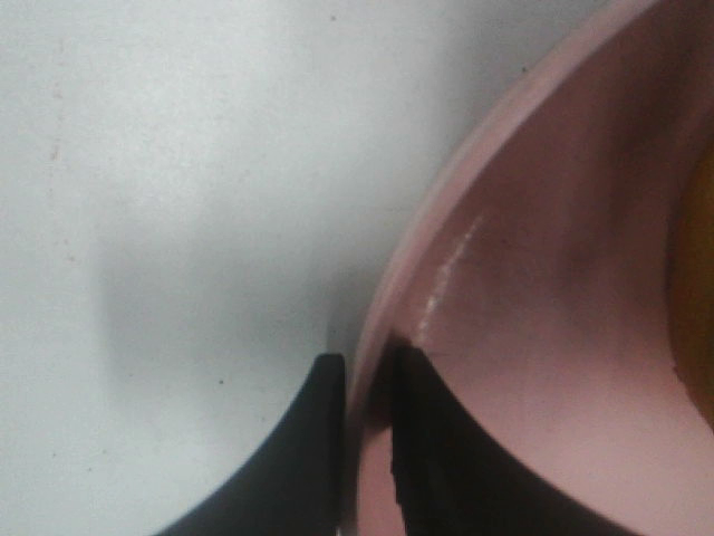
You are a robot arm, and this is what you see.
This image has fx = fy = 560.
(1) depth from camera for pixel [553, 165]
Use a full sentence.
Solution: The camera sees pixel [553, 165] at a depth of 114 millimetres.
(2) What's the range from the camera to pixel [527, 305]? Use a full sentence.
Solution: Pixel [527, 305] appears at a camera distance of 124 millimetres.
(3) Give the pixel coordinates of a round pink plate.
Solution: [536, 336]
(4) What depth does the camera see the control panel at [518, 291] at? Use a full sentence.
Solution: I can't answer that: there isn't a control panel in the photo.
